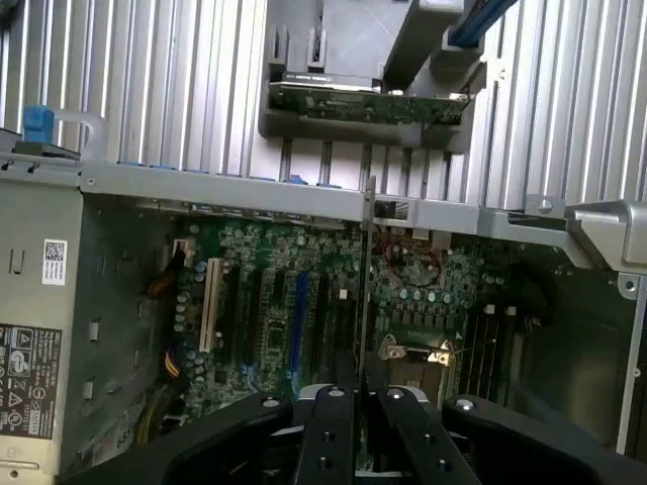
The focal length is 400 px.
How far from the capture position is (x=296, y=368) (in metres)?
0.374

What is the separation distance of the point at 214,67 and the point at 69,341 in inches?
11.09

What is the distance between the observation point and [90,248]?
0.237 meters

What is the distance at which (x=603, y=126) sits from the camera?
0.397 meters

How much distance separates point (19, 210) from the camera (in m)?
0.222

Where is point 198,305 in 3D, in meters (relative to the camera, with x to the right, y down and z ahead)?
(-0.116, 0.055, 0.372)

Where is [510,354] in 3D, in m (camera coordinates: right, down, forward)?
(0.180, 0.103, 0.379)

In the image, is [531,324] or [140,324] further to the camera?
[531,324]

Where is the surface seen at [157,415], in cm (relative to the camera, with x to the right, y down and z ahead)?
(-12.4, 12.7, 29.7)

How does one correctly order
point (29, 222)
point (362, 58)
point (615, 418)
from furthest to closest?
point (362, 58) → point (615, 418) → point (29, 222)

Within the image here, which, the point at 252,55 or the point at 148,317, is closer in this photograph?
the point at 148,317

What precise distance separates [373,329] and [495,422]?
288mm

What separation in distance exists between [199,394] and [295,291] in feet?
0.442

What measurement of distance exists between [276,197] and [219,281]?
0.571ft

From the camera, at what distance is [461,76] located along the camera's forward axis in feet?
1.262

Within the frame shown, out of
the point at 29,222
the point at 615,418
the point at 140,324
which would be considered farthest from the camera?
the point at 140,324

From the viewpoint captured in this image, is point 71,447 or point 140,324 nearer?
point 71,447

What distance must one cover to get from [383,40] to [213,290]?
0.286 m

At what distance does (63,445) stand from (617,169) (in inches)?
20.43

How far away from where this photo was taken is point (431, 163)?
1.293 feet

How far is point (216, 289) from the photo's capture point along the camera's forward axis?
365mm

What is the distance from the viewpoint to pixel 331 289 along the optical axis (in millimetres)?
376

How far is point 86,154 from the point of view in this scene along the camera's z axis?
0.799 ft
